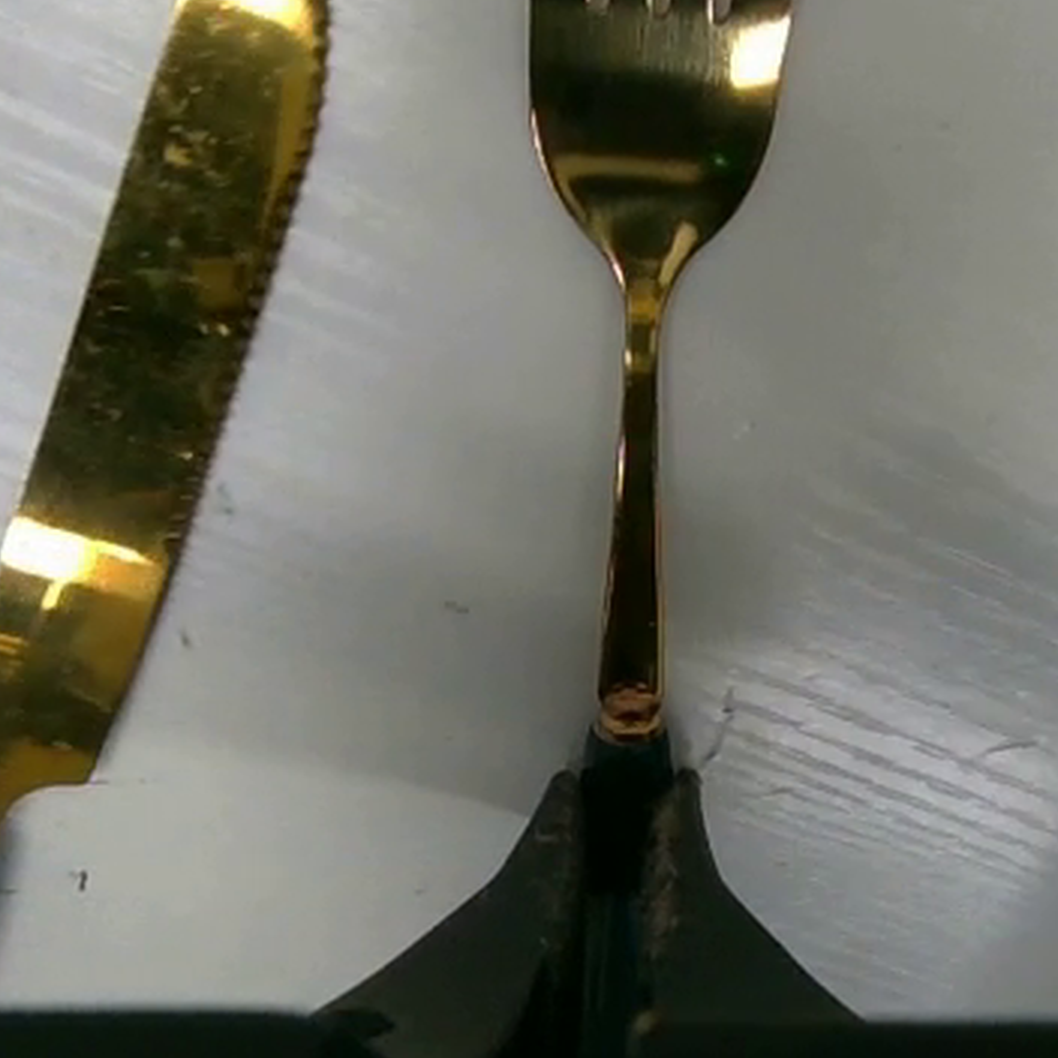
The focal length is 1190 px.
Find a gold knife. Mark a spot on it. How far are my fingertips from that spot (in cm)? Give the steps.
Where the fingertips would meet: pixel (625, 792), depth ≈ 14.9 cm
Gold knife: pixel (133, 440), depth ≈ 12.3 cm
Forward = object depth - fingertip depth = 12.3 - 14.9 = -2.6 cm
Right of the fingertips ≈ -5.0 cm
Down from the fingertips ≈ -4.0 cm
Straight-line distance = √(forward² + right² + down²) = √((-2.6)² + (-5.0)² + (-4.0)²) = 6.9 cm
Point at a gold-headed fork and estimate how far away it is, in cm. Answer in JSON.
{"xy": [653, 109], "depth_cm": 11.2}
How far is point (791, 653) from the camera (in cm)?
14.3
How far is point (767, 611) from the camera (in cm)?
14.0
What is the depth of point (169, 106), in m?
0.108
